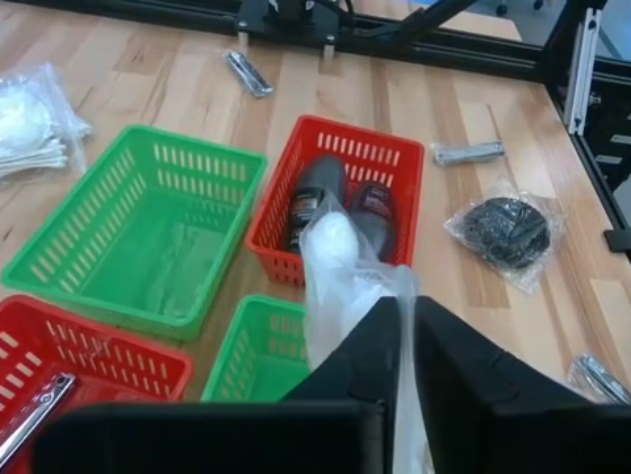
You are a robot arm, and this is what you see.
Edge to edge, the green basket seen at [125, 256] spans 11.7 cm.
Between the green basket seen at [125, 256] and the red basket seen at [379, 156], the one more in the foreground is the green basket.
